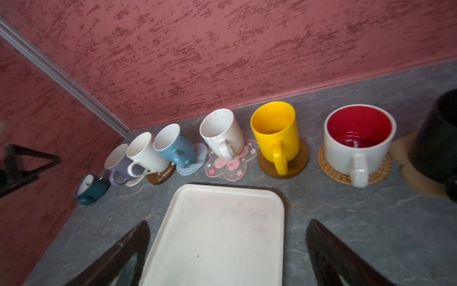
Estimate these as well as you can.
how far to the tan coaster located at (405, 153) from the fingertips
Answer in cm. Roughly is fine. Reply in plain English.
35 cm from the fingertips.

